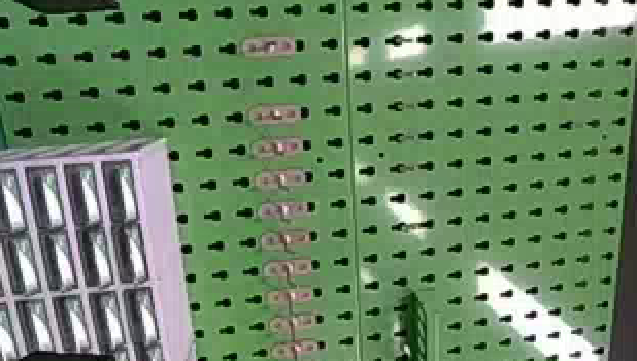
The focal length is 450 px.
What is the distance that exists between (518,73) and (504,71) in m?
0.027

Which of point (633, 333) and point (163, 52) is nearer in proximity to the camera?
point (163, 52)

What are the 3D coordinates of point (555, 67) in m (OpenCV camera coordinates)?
(0.387, -0.185, 0.708)

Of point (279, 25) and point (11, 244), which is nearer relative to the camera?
point (11, 244)

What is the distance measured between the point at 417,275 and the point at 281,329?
0.248 meters

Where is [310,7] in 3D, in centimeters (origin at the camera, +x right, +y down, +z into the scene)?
(-1.1, -25.2, 64.8)

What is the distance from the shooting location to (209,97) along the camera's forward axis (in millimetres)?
660

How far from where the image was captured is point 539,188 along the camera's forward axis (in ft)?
2.494

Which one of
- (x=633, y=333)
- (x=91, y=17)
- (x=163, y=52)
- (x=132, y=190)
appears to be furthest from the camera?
(x=633, y=333)

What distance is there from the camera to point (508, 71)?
70.1cm

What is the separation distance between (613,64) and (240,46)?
1.992ft

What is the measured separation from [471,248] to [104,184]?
57.6 centimetres

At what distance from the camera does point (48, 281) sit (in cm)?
53.9

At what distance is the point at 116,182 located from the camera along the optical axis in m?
0.528

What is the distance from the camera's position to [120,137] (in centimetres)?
65.8

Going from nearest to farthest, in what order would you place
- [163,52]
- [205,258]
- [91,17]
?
[91,17] < [163,52] < [205,258]

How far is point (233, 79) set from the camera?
68.1 cm

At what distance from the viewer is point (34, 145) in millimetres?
648

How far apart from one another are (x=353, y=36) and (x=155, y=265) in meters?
0.422

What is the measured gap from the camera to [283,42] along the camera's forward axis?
65.2 centimetres

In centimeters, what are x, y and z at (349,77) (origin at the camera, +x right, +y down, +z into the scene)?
(4.8, -15.6, 67.6)

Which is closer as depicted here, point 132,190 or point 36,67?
point 132,190

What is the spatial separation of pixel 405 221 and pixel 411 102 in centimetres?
19.6
